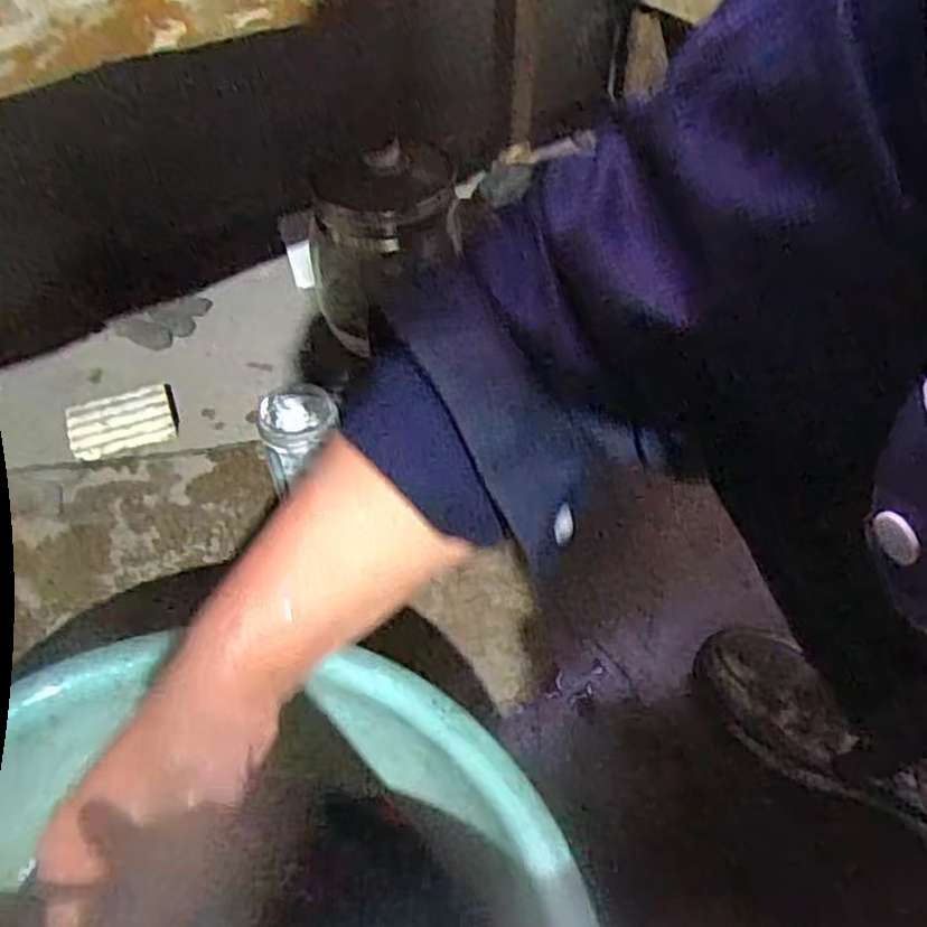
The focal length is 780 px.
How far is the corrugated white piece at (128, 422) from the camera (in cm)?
75.0
